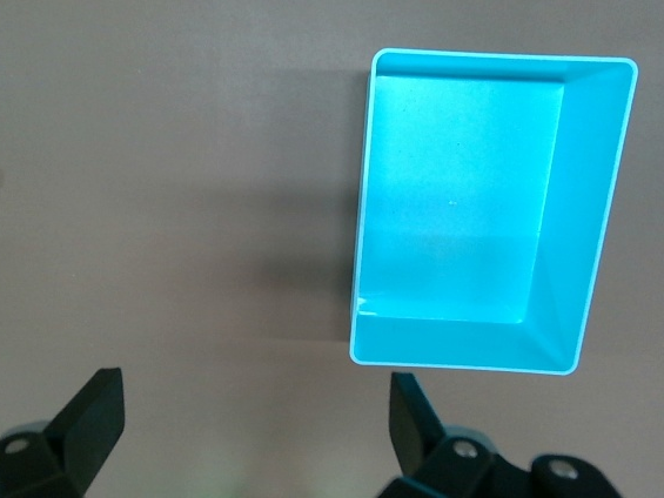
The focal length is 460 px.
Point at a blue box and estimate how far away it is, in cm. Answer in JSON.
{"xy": [493, 150], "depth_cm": 53.2}
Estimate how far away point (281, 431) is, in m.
0.62
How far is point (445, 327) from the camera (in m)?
0.56
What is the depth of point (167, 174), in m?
0.55
